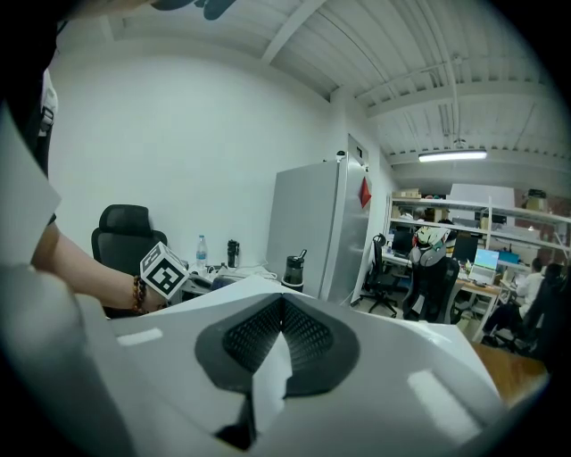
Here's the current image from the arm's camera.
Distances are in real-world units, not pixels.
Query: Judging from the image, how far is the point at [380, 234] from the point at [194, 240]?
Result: 217.9 centimetres
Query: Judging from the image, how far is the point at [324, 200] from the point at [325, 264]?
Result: 32.6 centimetres
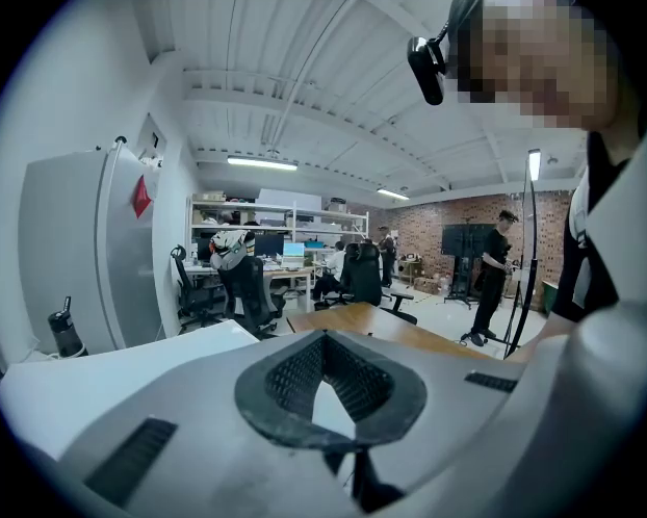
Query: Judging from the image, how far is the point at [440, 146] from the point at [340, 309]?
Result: 305.7 centimetres
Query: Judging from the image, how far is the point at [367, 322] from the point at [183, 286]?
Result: 201.9 centimetres
